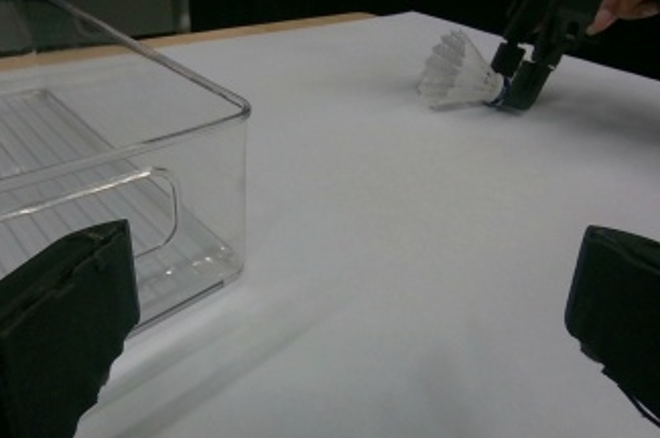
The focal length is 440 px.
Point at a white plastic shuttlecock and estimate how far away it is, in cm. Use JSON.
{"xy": [462, 82], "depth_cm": 36.9}
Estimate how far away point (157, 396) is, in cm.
15.1
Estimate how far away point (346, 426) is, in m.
0.148
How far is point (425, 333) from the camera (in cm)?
18.4
